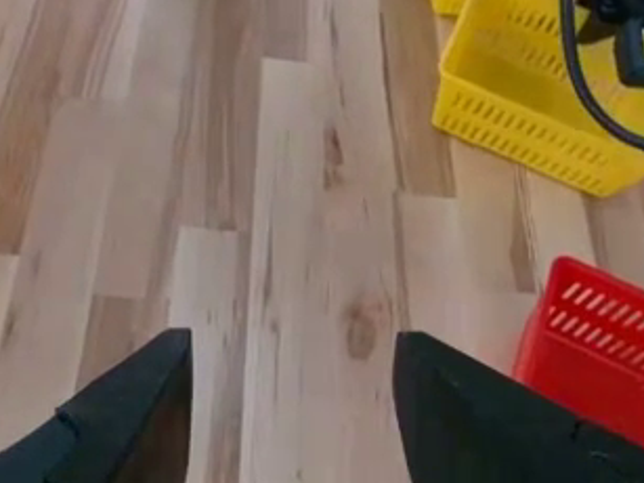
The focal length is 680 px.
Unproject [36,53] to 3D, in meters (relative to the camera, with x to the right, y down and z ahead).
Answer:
(-0.194, -0.128, 0.443)

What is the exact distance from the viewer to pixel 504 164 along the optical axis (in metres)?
0.483

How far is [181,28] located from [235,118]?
8.9 cm

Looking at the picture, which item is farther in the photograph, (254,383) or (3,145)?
(3,145)

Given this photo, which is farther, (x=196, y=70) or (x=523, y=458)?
(x=196, y=70)

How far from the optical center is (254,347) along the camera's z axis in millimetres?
377

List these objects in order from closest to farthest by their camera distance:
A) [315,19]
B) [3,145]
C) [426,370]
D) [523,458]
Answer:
[523,458]
[426,370]
[3,145]
[315,19]

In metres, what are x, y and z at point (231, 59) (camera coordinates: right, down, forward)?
(-0.065, -0.128, 0.477)

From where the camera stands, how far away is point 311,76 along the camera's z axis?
48.5 cm

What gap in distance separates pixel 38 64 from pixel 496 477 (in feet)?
1.456

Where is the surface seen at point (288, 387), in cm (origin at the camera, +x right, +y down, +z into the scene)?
(-1.9, 7.9, 37.1)

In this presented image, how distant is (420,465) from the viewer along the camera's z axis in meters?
0.096

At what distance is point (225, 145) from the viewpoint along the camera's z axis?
0.439m

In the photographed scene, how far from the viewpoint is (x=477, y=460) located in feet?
0.264

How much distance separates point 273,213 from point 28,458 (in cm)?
36.3

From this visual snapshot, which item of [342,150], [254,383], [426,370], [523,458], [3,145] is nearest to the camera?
[523,458]

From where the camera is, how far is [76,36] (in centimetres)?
45.7

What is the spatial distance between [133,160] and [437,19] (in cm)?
26.9

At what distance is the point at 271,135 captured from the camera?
45.2cm

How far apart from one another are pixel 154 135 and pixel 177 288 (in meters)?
0.110

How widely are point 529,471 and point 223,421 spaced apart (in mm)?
302

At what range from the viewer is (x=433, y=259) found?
0.432 m

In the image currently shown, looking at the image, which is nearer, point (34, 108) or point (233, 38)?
point (34, 108)
